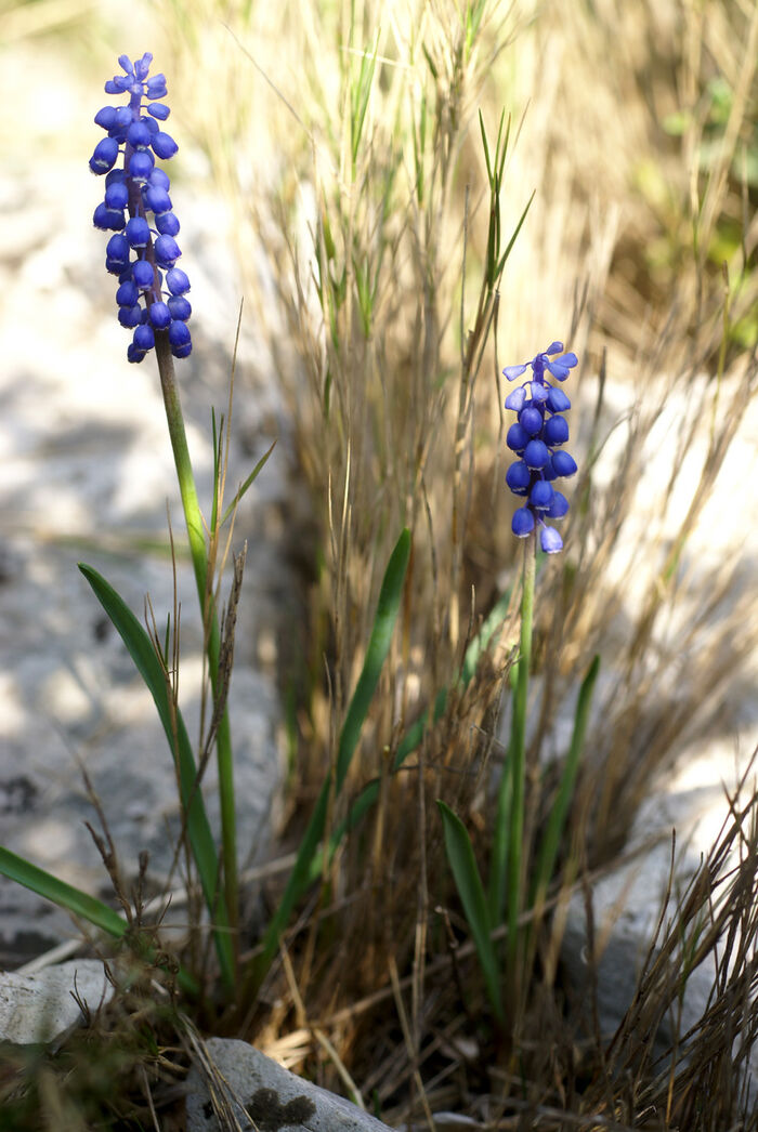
[request] Where along the depth axis is the green leaf blade located at (471,902), counting from the camera?
[reply] 21.0 cm
[request] How far off is the spot at (134,781) from whoever took this picture?
[reply] 26.1 cm
[request] How long would a straight line from the green leaf blade located at (471,902) to the spot at (134,781) be?
[reply] 8.2 cm
[request] What is the distance between the camera and the spot at (4,720)?
[reply] 26.4 cm
[request] Could you estimate how far the spot at (368,526) is from the camera?
[reply] 22.4 cm
[request] How much distance separates the camera from the spot at (89,867)?
[reply] 24.8 cm
[request] How far would I have to move to get from the spot at (368,526) to the spot at (4,720) in a straight line?
[reply] 9.1 cm
